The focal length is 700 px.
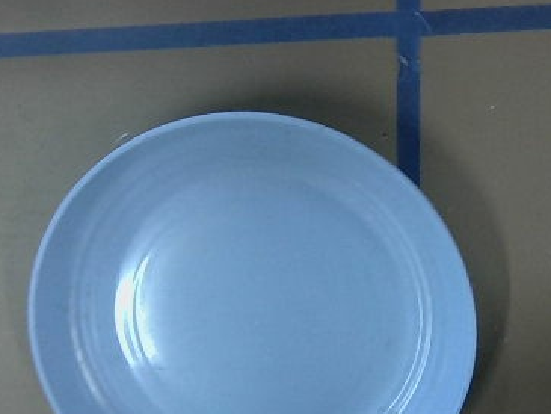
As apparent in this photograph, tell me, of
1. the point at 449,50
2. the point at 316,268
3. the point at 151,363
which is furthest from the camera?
the point at 151,363

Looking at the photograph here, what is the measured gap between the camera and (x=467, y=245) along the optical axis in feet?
1.009

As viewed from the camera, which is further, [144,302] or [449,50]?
[144,302]

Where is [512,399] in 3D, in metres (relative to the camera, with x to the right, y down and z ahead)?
(0.113, 0.091, 0.321)

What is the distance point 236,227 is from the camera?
319 millimetres

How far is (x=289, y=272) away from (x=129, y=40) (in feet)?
0.403

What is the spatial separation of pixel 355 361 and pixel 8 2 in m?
0.221

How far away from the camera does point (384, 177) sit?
0.937ft

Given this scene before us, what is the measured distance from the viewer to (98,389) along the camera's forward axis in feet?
1.119

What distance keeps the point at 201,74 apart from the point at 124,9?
4.1 centimetres

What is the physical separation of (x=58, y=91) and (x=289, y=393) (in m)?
0.175

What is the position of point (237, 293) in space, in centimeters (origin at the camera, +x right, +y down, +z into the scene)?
(-1.8, 4.1, 32.6)

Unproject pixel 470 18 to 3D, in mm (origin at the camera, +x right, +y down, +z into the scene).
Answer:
(79, -76, 286)

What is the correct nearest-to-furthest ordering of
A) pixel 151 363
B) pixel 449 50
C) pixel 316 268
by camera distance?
pixel 449 50, pixel 316 268, pixel 151 363

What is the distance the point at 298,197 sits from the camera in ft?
1.020

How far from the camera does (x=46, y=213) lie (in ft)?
1.086

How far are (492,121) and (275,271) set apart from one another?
0.116m

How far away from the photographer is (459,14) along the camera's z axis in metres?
0.286

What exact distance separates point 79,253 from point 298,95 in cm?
12.2

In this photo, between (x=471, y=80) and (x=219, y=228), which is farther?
(x=219, y=228)

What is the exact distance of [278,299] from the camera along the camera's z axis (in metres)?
0.324

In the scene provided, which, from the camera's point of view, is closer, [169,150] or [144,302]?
[169,150]

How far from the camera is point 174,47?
305 millimetres
